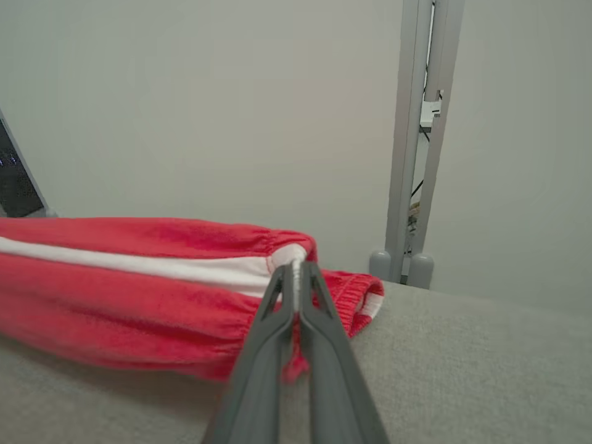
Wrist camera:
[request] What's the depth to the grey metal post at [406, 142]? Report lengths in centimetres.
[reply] Maybe 42.3cm.
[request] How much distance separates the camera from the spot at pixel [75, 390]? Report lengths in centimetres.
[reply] 20.2cm from the camera.
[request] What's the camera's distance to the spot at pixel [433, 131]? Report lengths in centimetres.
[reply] The spot at pixel [433, 131] sits about 40.3cm away.
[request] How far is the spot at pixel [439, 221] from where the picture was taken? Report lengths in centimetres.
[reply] It's 46.0cm away.
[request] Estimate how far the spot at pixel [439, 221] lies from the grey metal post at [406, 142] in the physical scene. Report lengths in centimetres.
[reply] The distance is about 13.1cm.
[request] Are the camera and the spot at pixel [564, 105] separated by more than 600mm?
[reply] no
